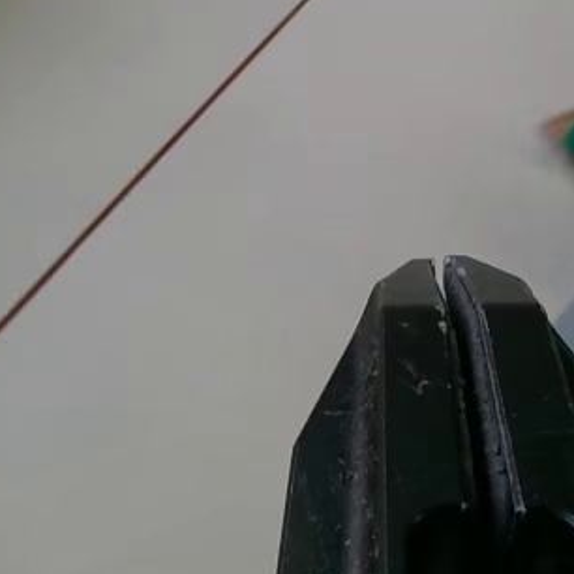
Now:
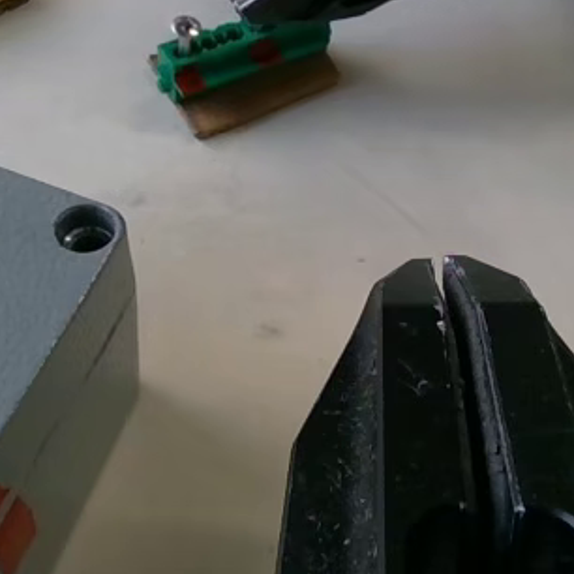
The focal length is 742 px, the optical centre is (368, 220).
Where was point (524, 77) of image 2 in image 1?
out of view
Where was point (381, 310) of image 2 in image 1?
on the gripper
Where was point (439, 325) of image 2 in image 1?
on the gripper
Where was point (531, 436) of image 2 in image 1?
on the gripper
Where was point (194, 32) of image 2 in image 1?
out of view
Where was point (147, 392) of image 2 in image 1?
out of view
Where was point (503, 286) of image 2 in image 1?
on the gripper
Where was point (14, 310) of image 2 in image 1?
out of view
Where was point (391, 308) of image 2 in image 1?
on the gripper
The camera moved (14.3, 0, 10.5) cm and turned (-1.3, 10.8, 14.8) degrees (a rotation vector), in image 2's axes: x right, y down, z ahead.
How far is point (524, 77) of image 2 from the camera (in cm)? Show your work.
Match in image 1: out of view, so can't triangulate
Depth by eye ≈ 22.0 cm
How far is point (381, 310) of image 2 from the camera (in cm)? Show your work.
Match in image 1: it moves with the camera, so can't triangulate
Depth by eye ≈ 7.9 cm
